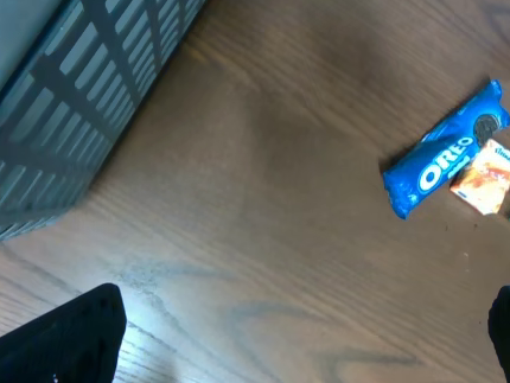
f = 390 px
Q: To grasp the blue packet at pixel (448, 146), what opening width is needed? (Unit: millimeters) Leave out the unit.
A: 55
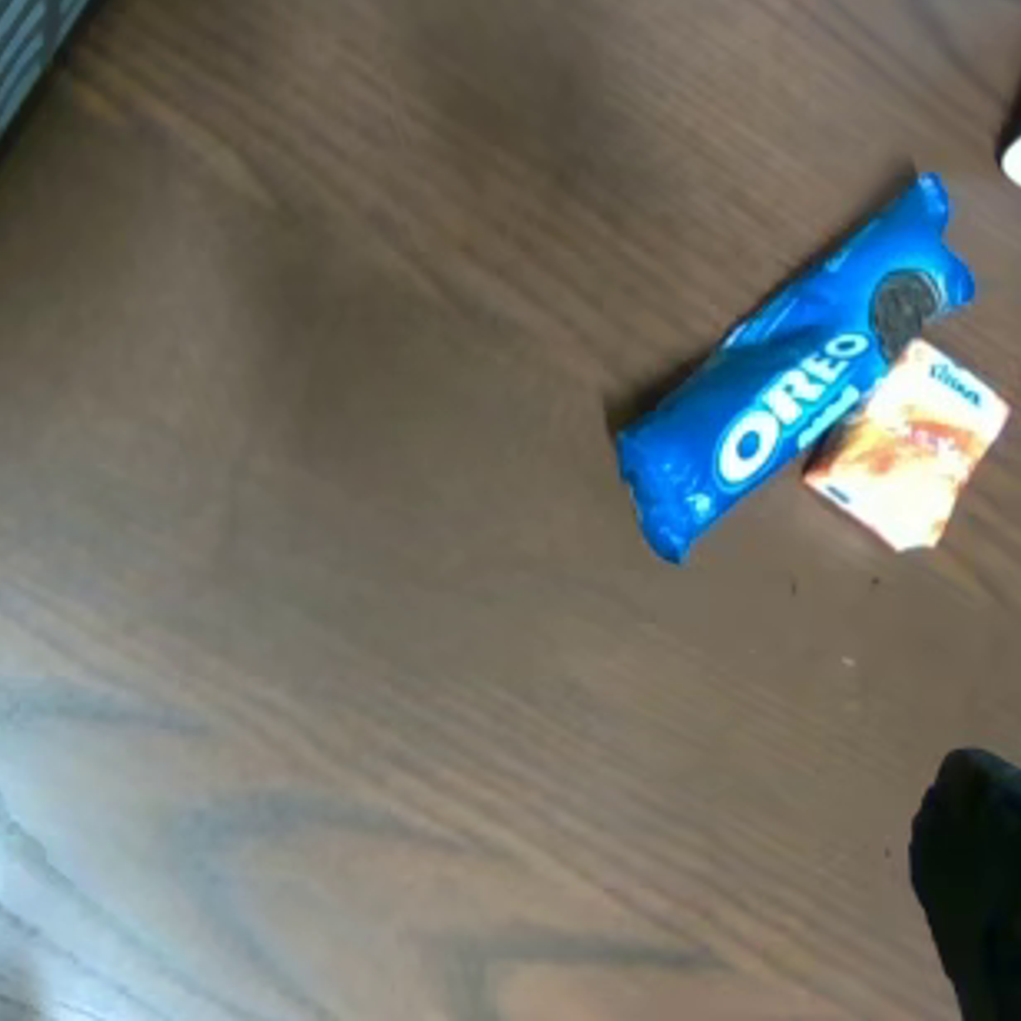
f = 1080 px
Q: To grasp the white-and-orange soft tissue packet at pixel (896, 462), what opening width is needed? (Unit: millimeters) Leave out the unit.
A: 50
